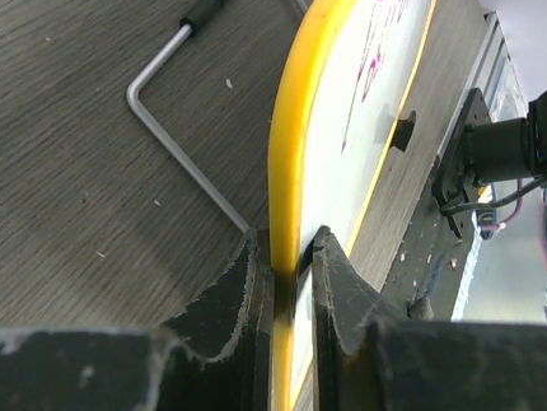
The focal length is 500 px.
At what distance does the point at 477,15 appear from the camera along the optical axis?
0.64 meters

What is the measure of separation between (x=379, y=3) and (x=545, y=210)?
31.62 inches

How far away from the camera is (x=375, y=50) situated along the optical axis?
0.14 m

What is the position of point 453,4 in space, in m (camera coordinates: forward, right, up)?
(0.569, 0.214, 0.239)

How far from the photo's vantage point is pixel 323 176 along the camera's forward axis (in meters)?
0.12

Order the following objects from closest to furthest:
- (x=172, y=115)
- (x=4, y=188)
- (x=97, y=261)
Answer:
1. (x=4, y=188)
2. (x=97, y=261)
3. (x=172, y=115)

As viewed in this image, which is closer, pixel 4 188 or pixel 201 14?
pixel 4 188

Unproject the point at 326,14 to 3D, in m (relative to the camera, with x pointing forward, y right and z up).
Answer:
(0.080, 0.009, 0.031)

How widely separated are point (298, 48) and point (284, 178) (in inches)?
0.90

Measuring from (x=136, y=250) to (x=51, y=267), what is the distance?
0.04 metres

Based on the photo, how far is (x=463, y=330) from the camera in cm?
3.4

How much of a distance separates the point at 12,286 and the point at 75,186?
0.04 meters

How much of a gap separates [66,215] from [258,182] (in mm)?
110

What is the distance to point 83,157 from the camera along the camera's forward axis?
199mm

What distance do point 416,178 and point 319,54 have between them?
1.234 ft

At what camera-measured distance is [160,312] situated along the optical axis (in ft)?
0.72

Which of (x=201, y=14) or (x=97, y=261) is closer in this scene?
(x=97, y=261)

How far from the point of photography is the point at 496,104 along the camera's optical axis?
2.143ft

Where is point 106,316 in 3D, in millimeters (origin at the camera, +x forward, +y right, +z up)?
(200, -65, -43)

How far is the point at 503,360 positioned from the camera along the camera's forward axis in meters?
0.03

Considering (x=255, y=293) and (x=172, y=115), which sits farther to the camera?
(x=172, y=115)

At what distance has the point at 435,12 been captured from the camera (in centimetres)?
52.2

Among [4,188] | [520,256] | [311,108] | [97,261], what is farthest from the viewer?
[520,256]
